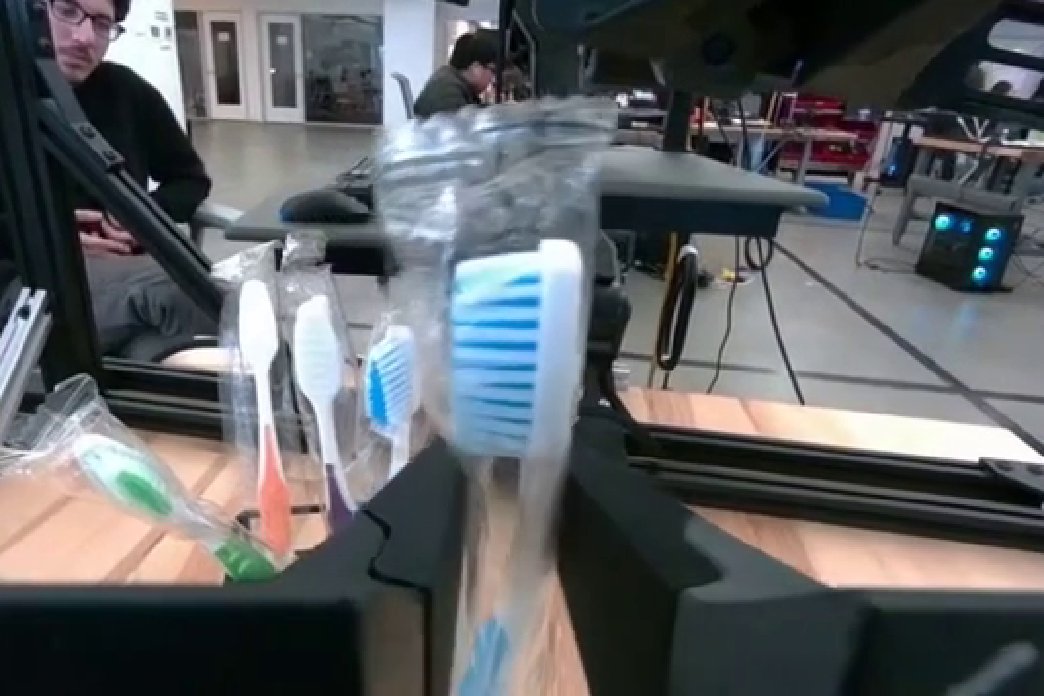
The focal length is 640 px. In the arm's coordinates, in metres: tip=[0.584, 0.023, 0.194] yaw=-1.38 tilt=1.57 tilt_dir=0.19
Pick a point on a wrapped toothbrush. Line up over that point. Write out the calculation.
Wrapped toothbrush: pixel (509, 366)
Spot straight below the gripper: below the picture
Offset right in the picture ≈ -0.002 m
Offset up in the picture ≈ -0.010 m (as if seen from straight overhead; perspective puts the point's pixel above the landing spot)
Picture right, in the arm's axes = (cos(yaw), sin(yaw)) = (cos(-1.38), sin(-1.38)) = (0.190, -0.982)
Picture up, in the arm's axes = (-sin(yaw), cos(yaw)) = (0.982, 0.190)
Move = offset right · picture right + offset up · picture up = -0.002 · (0.190, -0.982) + (-0.010) · (0.982, 0.190) = (-0.010, 0.000) m
Goal = tip + move = (0.584, 0.023) + (-0.010, 0.000) = (0.574, 0.023) m
Distance to move = √((-0.010)² + 0.000²) = 0.010 m
Lined up before moving (within 0.02 m)? 0.010 < 0.02, so yes
